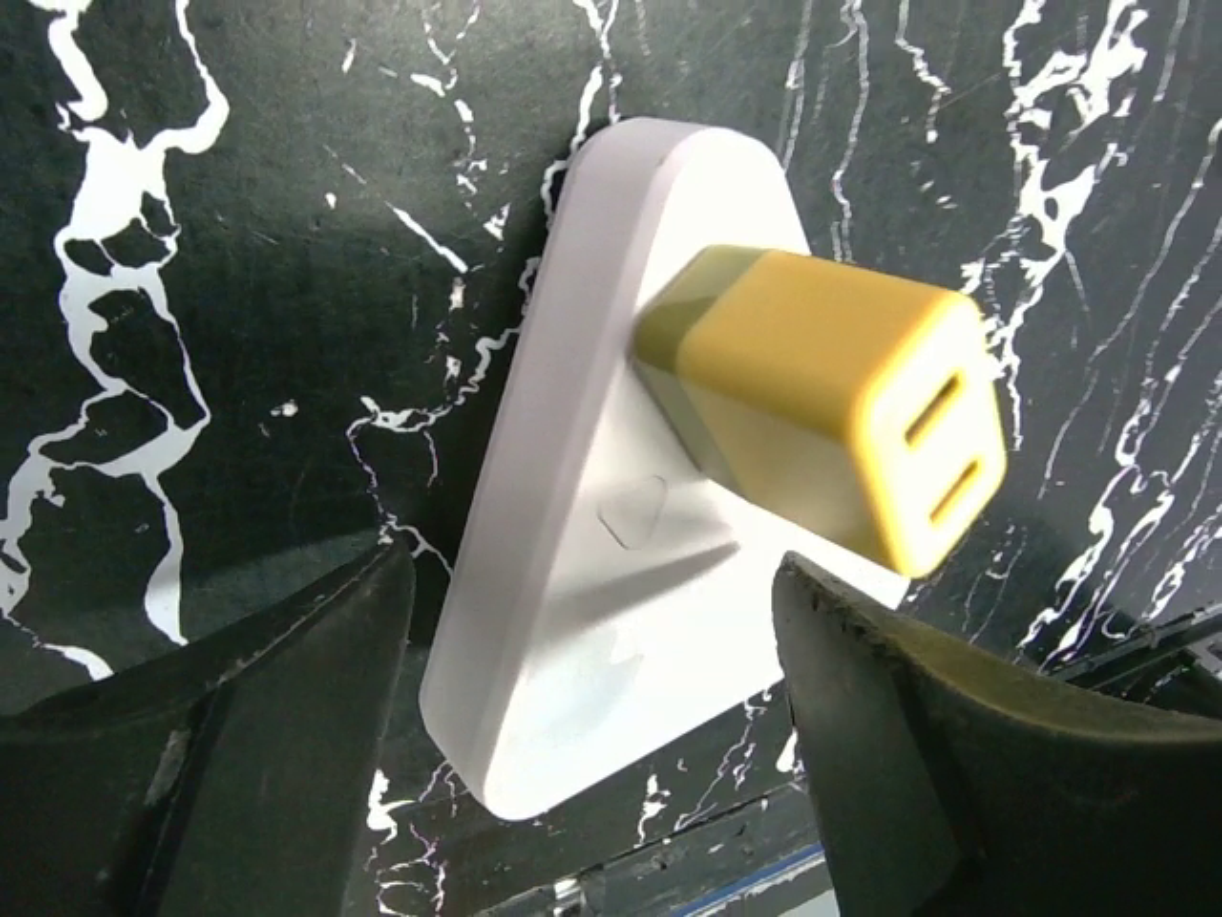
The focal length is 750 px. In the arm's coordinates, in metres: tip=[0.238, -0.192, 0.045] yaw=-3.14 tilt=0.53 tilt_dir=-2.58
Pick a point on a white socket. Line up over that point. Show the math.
White socket: pixel (573, 574)
Going straight down, the gripper lands at: (588, 558)
Offset right in the image ≈ -0.008 m
Offset up in the image ≈ 0.010 m, ignoring height (the point only appears below the landing spot because of the viewpoint)
Image right, in the arm's axes = (cos(yaw), sin(yaw)) = (cos(-3.14), sin(-3.14)) = (-1.000, -0.002)
Image up, in the arm's axes = (-sin(yaw), cos(yaw)) = (0.002, -1.000)
Move = offset right · image right + offset up · image up = -0.008 · (-1.000, -0.002) + 0.010 · (0.002, -1.000) = (0.008, -0.010) m
New position = tip + move = (0.238, -0.192) + (0.008, -0.010) = (0.246, -0.202) m
Distance to move = √(0.008² + (-0.010)²) = 0.013 m
Lined up already (within 0.02 m)? 0.013 < 0.02, so yes
